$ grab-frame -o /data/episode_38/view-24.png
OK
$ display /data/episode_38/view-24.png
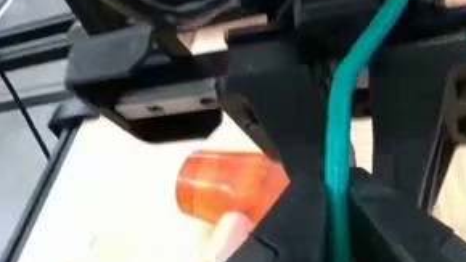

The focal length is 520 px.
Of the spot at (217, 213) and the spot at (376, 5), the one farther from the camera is the spot at (217, 213).
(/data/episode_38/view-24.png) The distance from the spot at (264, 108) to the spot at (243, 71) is 0.012 m.
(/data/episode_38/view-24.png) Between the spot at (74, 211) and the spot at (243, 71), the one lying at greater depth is the spot at (74, 211).
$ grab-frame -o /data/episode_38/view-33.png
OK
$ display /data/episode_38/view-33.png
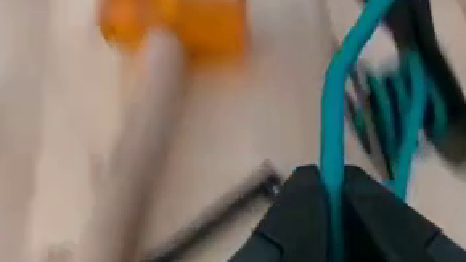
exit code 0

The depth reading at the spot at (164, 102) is 0.333 m.
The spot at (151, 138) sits 0.320 m from the camera.
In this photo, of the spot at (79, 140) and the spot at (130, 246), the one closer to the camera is the spot at (130, 246).
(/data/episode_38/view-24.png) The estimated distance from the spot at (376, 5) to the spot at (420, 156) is 0.040 m.
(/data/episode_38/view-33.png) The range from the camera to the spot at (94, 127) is 0.364 m.
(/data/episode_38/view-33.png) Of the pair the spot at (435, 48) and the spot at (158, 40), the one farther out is the spot at (158, 40).
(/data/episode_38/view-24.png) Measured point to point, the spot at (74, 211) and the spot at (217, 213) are 0.156 m apart.
